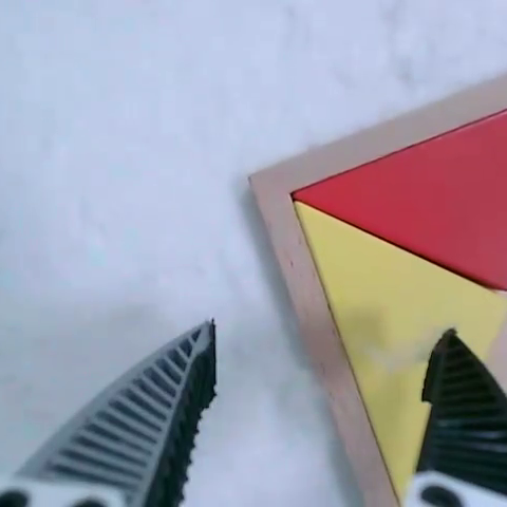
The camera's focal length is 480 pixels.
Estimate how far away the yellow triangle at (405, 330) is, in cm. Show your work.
Physical span ~ 4.7 cm
Opposite edges: (345, 352), (504, 295)
Span in pixels = sqrt((504 - 345)**2 + (352 - 295)**2) = 169 px
Depth = focal length * physical span / span in pixels = 480 * 4.7 / 169 = 13.3 cm
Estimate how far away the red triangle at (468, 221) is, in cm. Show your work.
Physical span ~ 4.5 cm
Opposite edges: (435, 137), (494, 288)
Span in pixels = sqrt((494 - 435)**2 + (288 - 137)**2) = 162 px
Depth = focal length * physical span / span in pixels = 480 * 4.5 / 162 = 13.3 cm
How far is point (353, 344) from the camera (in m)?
0.138
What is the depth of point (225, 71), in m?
0.153
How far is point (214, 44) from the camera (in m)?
0.153
